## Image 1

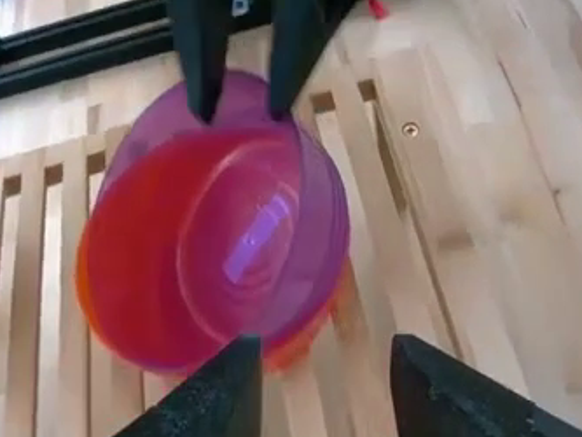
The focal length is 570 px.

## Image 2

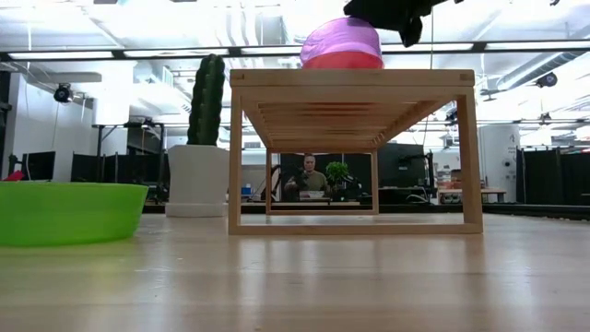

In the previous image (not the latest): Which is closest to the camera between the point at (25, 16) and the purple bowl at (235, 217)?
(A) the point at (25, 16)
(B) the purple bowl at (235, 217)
(B)
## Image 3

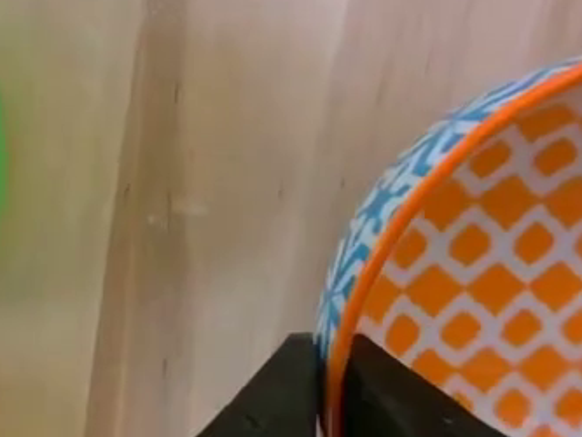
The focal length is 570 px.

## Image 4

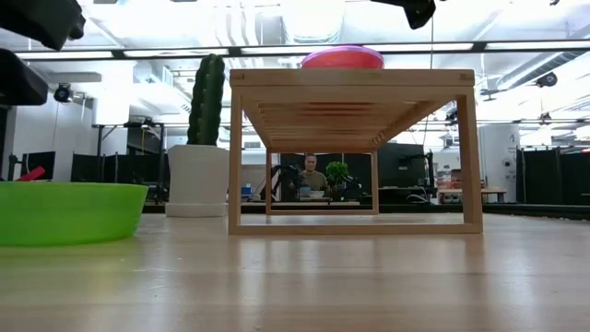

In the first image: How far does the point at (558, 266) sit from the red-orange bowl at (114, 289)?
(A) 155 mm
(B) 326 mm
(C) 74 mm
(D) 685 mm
(B)
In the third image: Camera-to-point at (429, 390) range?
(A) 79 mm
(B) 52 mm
(A)
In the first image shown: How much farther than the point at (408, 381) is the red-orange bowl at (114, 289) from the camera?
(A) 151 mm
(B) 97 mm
(A)
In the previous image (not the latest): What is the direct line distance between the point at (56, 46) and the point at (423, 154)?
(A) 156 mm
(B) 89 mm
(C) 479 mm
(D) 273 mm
(B)
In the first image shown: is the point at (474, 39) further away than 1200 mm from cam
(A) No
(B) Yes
(A)
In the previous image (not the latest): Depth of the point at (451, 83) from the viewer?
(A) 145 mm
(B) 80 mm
(A)
